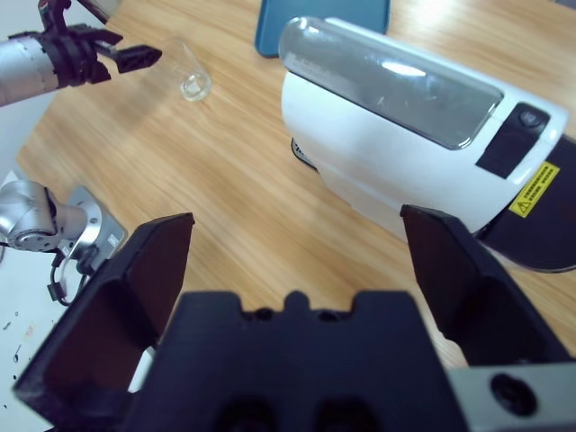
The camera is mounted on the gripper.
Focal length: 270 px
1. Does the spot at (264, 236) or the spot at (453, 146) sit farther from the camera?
spot at (264, 236)
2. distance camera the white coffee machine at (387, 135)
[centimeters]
19.2
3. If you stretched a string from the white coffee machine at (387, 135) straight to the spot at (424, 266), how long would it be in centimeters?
12.3
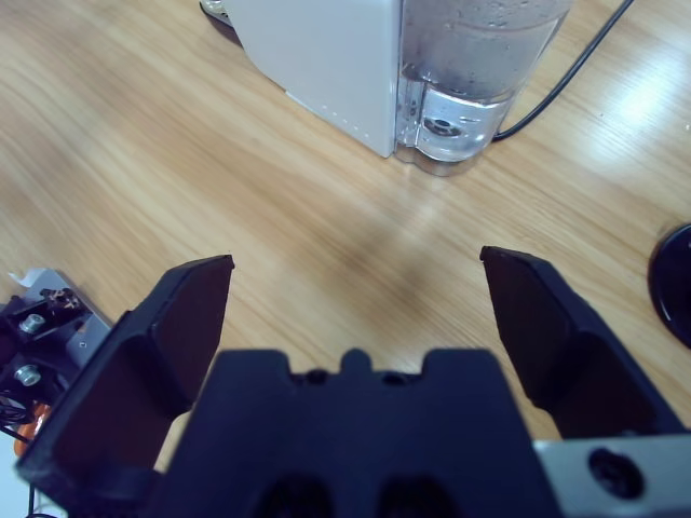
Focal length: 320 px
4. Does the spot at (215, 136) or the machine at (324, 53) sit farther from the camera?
spot at (215, 136)
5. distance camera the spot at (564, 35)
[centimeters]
30.4
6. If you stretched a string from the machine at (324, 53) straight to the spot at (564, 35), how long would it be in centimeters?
25.1
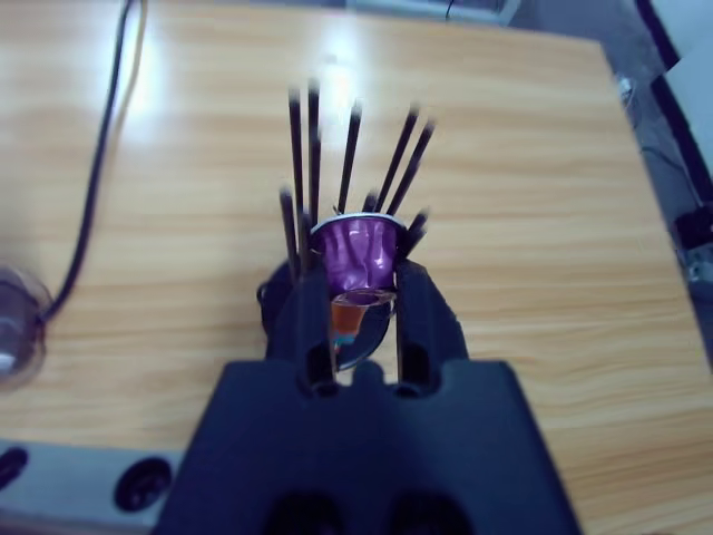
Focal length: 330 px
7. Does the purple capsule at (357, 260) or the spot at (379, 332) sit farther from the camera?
spot at (379, 332)
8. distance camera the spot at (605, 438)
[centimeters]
29.5
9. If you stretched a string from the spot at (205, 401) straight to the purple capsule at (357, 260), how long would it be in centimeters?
21.3
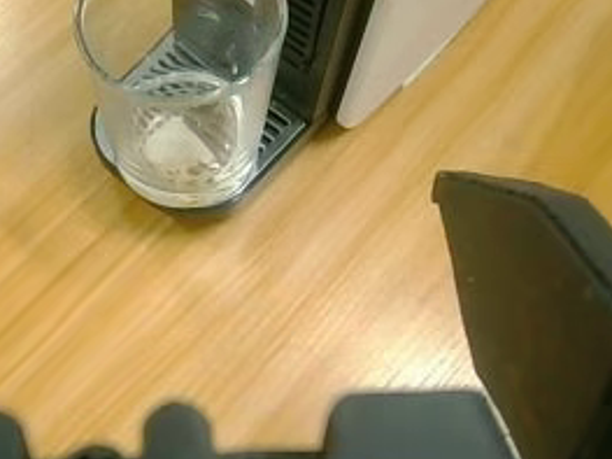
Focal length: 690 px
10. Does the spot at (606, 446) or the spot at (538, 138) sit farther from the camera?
spot at (538, 138)
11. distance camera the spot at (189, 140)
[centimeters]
25.4
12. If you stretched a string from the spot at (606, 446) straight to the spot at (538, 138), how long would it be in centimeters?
29.6
